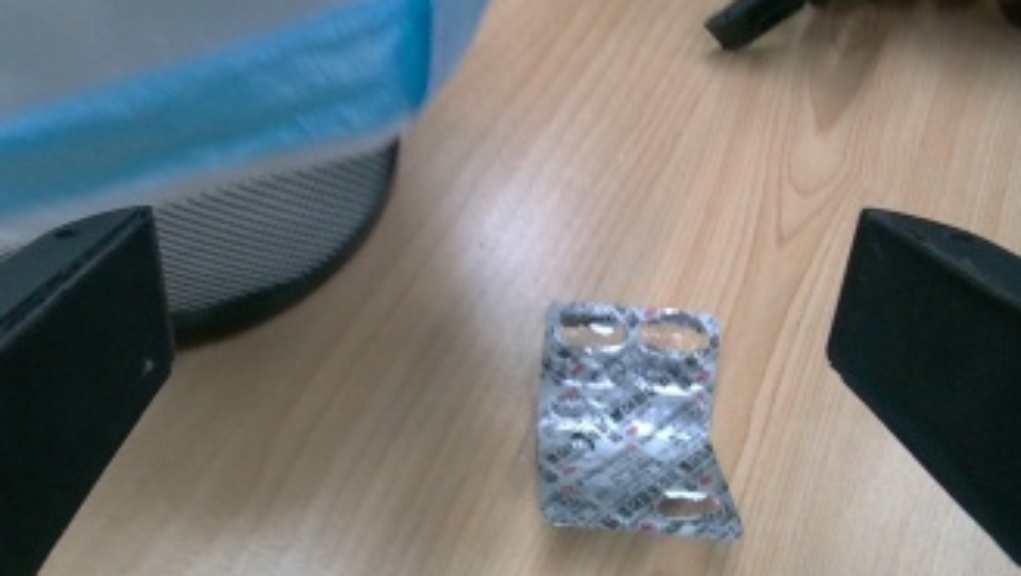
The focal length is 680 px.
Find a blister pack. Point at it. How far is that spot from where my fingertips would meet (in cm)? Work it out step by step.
Where the fingertips would meet: at (517, 252), depth: about 11.2 cm
Blister pack: at (636, 421), depth: about 22.6 cm
Ahead = object depth - fingertip depth = 22.6 - 11.2 = 11.4 cm
Right of the fingertips: about 5.0 cm
Down from the fingertips: about 5.9 cm
Straight-line distance = sqrt(ahead^2 + right^2 + down^2) = sqrt(11.4^2 + 5.0^2 + 5.9^2) = 13.8 cm
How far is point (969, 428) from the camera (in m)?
0.073
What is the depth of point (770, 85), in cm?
32.3
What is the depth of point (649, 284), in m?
0.262
